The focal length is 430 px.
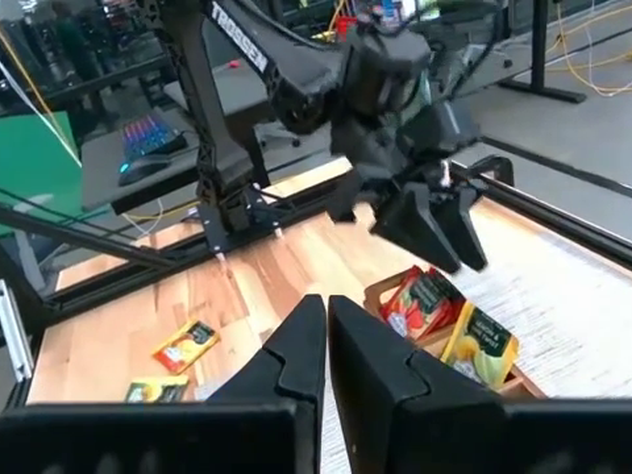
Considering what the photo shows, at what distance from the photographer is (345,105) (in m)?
0.421

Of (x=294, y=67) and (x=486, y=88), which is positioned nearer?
(x=294, y=67)

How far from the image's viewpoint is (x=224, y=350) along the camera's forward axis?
0.537 m

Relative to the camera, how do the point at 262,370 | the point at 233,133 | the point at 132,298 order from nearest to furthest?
the point at 262,370, the point at 132,298, the point at 233,133

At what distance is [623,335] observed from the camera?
0.428 metres

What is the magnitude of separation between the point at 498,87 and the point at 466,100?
0.386m

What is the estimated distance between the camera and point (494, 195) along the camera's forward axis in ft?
2.200

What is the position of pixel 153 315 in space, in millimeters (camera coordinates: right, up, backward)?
(-246, -119, -632)

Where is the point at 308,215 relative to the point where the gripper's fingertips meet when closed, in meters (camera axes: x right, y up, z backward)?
(-0.018, 0.057, -0.653)

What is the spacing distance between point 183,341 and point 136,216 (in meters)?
0.567

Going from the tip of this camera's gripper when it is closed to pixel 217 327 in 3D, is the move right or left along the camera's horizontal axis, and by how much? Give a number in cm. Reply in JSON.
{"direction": "left", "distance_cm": 13.9}

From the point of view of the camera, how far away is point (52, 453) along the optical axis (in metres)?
0.034

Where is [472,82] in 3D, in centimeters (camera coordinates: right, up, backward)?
(130.4, 130.0, -366.5)

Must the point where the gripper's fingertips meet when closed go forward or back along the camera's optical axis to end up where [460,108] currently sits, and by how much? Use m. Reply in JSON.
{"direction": "forward", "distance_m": 0.269}

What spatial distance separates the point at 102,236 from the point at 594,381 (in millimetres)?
658

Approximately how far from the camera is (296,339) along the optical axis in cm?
7.8

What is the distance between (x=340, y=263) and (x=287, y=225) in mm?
161

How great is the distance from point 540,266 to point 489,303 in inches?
3.45

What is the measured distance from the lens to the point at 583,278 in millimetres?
498

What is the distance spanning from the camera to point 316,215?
2.509ft

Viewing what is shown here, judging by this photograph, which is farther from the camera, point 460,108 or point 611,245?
point 611,245

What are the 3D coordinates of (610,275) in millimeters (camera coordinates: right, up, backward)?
(327, -43, -492)

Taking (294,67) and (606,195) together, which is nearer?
(294,67)

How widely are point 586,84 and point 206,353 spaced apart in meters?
3.529

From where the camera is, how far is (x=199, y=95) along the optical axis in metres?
0.572

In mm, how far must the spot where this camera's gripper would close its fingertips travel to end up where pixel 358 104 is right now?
327

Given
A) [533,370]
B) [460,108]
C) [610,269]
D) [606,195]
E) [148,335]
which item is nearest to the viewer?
[460,108]
